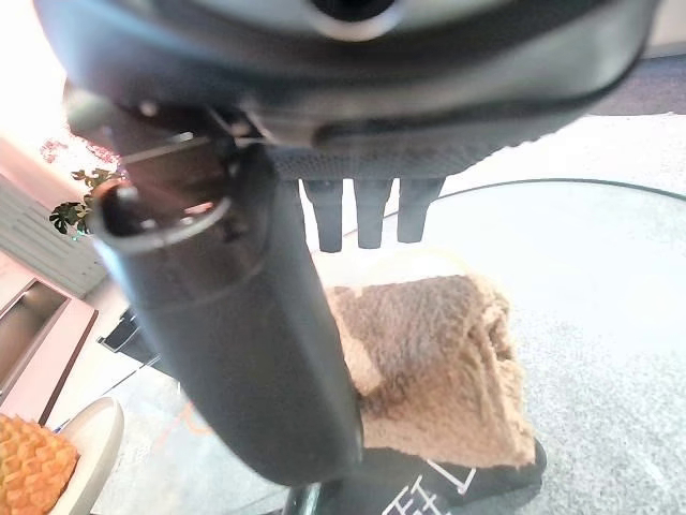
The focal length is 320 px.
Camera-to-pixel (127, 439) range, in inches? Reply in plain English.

I'd say 13 inches.

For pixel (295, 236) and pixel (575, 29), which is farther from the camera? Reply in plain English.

The farther one is pixel (295, 236).

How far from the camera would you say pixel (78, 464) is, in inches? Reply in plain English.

Its depth is about 13 inches.

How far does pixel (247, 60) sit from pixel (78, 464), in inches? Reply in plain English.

Looks like 17 inches.

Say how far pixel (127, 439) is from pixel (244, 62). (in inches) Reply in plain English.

About 16 inches apart.

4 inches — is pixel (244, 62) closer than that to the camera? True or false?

True.

